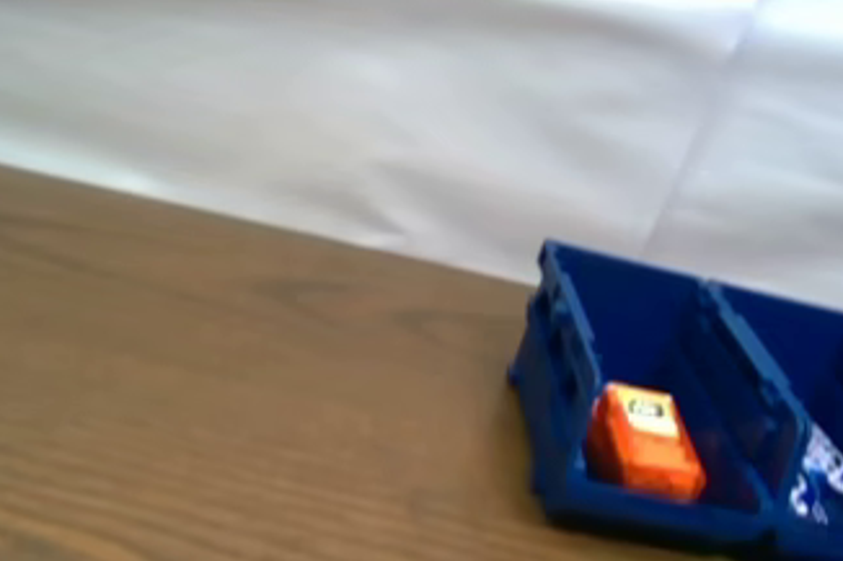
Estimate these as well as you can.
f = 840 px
The estimated width of the orange candy at pixel x=647, y=438 is 5 cm.
In this image, the depth of the tray at pixel x=549, y=365 is roughly 42 cm.
The orange candy at pixel x=647, y=438 lies at a distance from the tray at pixel x=549, y=365 of about 6 cm.
